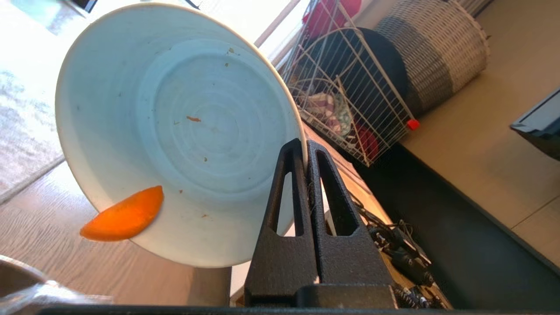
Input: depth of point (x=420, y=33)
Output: 0.88 metres.
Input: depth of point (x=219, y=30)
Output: 0.11 metres.
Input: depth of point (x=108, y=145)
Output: 0.15 metres.
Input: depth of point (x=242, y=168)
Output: 0.17 metres.
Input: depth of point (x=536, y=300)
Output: 0.54 metres.
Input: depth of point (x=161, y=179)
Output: 0.17 metres.
